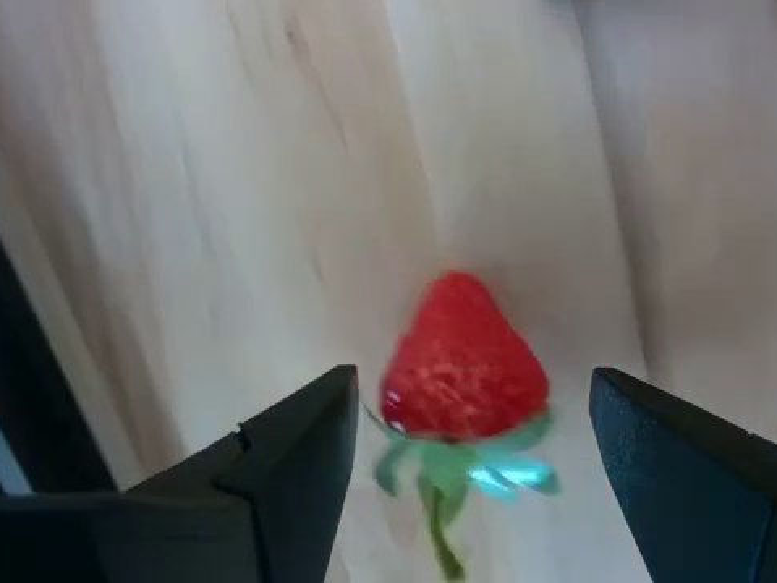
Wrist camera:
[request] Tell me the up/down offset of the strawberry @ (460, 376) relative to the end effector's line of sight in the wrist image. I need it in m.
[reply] up by 0.009 metres
